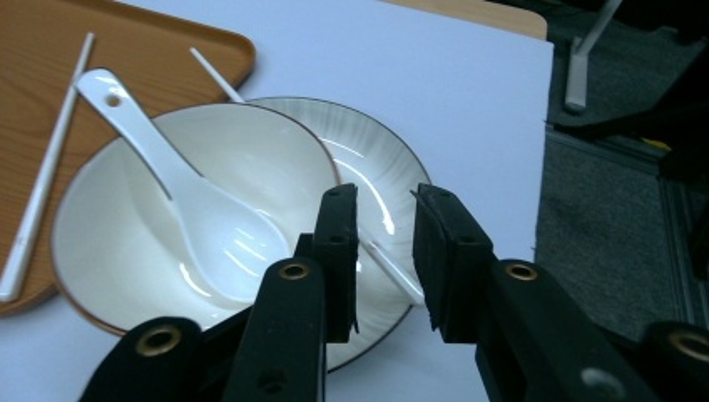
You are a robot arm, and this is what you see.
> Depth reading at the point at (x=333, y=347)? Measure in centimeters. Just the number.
15.8
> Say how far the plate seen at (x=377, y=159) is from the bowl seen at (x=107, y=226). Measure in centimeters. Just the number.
14.8
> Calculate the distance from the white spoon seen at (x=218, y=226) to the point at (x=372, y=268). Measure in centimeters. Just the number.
8.0
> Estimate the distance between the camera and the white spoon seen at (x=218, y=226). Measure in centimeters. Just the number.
17.8
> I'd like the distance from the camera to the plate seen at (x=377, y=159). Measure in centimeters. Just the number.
23.3
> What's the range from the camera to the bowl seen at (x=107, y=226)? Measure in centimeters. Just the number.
16.0
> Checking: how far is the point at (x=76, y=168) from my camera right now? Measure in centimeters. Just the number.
24.2
